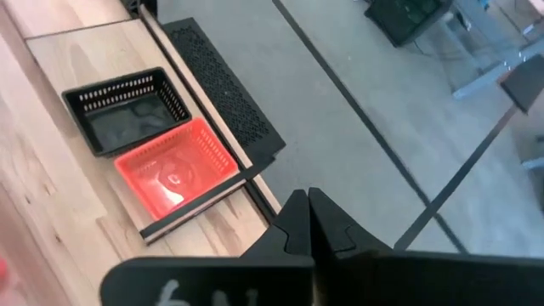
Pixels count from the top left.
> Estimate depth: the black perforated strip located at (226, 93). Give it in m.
Approximately 0.956 metres.
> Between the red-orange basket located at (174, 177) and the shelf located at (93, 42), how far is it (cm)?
Approximately 30.0 centimetres.
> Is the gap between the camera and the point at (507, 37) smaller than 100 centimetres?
no
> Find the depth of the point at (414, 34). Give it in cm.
240.0 centimetres, roughly.
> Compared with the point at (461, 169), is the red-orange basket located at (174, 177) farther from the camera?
no
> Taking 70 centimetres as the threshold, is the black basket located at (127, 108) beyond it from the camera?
no
